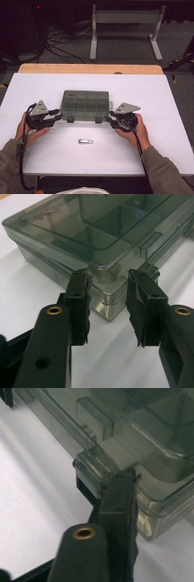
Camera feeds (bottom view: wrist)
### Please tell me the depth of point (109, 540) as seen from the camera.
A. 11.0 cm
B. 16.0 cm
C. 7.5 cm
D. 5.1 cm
C

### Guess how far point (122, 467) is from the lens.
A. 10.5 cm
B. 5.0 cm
A

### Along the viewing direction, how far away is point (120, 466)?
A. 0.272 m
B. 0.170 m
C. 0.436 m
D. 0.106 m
D

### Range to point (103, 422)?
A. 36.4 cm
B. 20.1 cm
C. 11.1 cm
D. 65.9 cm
C

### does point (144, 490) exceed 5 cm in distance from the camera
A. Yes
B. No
A

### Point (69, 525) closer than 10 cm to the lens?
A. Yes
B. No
B

